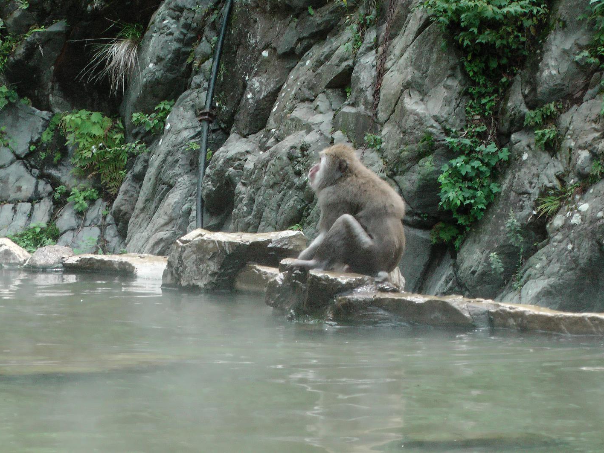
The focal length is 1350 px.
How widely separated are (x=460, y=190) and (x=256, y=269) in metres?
2.73

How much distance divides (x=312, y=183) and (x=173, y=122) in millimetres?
13146

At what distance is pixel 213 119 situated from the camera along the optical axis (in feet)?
79.7

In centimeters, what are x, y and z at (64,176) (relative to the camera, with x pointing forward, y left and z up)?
(2872, 503, 106)

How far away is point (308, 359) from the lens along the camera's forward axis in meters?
7.43

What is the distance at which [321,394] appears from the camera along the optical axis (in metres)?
5.81

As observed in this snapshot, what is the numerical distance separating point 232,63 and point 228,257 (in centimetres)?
1052

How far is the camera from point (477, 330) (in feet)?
30.6

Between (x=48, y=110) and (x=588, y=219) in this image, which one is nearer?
(x=588, y=219)

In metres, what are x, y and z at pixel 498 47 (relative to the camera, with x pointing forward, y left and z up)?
(16.13, -2.34, 2.13)

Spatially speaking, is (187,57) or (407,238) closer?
(407,238)

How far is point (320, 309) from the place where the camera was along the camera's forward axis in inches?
411

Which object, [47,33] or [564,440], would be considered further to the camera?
[47,33]

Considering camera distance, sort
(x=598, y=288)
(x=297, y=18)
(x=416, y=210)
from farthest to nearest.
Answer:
(x=297, y=18) > (x=416, y=210) > (x=598, y=288)

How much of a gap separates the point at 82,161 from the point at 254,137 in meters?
6.51

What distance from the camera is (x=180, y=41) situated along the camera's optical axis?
26.0m

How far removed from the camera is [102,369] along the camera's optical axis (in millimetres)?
6659

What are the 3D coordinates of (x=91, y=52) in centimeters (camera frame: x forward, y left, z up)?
(2856, 443, 368)

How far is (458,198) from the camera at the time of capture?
49.8 feet

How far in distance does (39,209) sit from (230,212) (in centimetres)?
672

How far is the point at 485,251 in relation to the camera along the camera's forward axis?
15.1 meters

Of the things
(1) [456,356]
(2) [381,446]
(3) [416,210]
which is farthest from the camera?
(3) [416,210]

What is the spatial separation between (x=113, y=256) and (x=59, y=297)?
5.29 m
